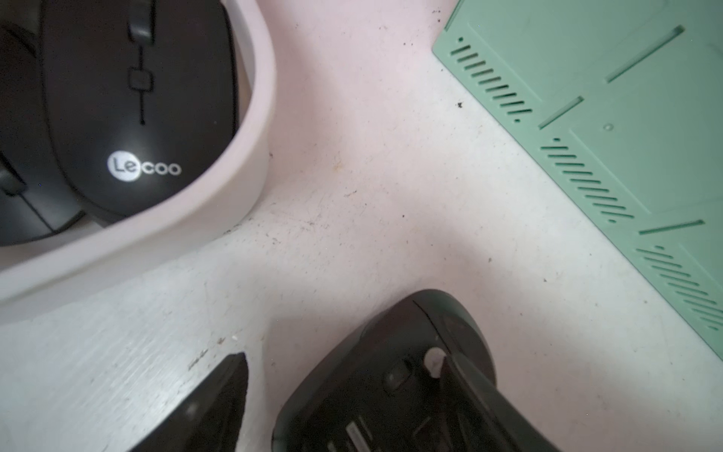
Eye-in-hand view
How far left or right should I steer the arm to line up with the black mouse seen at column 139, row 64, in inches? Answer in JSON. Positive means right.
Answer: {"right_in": -2.8}
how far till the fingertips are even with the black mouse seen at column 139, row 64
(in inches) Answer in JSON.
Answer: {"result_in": 1.4}
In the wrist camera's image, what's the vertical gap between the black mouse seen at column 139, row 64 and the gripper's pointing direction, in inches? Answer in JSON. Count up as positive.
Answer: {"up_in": 3.7}
